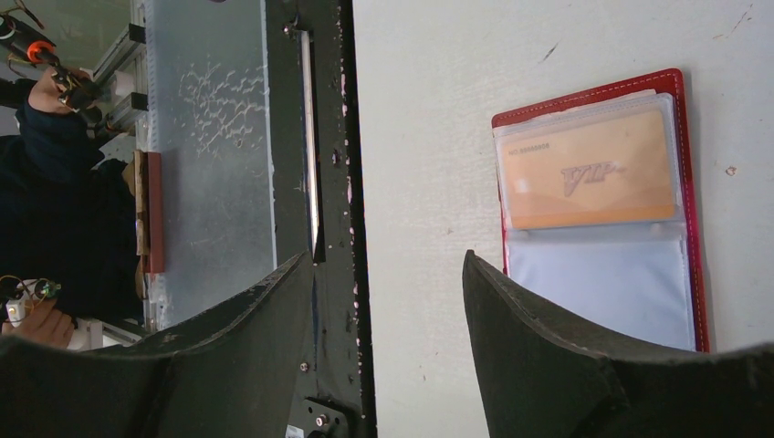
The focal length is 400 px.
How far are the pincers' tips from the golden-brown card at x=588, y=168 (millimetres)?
137

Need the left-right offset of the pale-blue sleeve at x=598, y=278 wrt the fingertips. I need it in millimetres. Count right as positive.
118

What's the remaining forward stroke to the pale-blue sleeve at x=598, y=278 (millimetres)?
31

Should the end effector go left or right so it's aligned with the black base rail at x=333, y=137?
left

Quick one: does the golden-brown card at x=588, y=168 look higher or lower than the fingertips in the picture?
higher

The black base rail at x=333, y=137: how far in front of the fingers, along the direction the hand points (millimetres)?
213

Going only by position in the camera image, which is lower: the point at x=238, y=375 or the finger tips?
the point at x=238, y=375

